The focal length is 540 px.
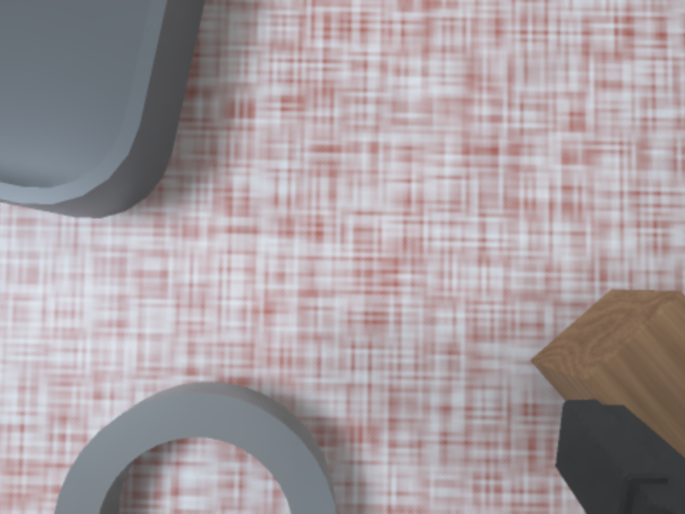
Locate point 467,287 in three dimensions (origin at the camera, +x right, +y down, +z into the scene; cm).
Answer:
(5.4, 1.3, 23.8)

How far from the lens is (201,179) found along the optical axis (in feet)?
0.769

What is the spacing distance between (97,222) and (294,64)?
0.363 feet

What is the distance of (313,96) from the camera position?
238 mm

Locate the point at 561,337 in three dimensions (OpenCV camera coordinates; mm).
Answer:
(92, 34, 233)

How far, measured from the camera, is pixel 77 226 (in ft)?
0.758

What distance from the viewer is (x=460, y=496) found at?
233mm

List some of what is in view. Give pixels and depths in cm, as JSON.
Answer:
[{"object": "cube", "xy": [655, 367], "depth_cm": 19.2}]

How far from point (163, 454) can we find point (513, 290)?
16.6 cm

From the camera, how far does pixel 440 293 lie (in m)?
0.237

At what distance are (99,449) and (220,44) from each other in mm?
176

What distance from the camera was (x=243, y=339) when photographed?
232 millimetres

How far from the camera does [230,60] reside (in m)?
0.237

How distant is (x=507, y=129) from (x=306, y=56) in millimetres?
94

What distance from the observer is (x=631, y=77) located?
0.245m
